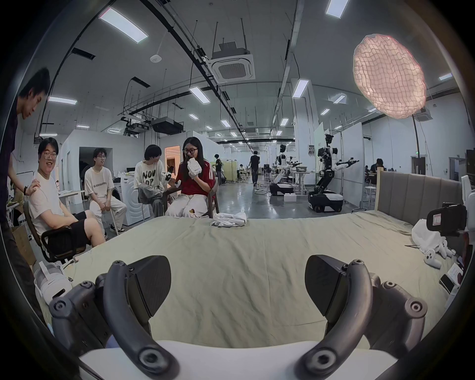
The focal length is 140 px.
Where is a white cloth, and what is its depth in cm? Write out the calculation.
Pixel: (221, 219)
Edge pixels: (213, 220), (247, 219)
Size in pixels = √((247 - 213)² + (220 - 219)²) = 34 px
True size ≈ 22.5 cm
Distance from the camera = focal length × true size / size in pixels = 140 × 22.5 / 34 = 92.6 cm
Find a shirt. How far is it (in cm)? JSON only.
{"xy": [190, 188], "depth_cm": 138.8}
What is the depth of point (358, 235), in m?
0.56
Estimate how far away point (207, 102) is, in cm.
442.5
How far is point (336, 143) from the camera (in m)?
3.06
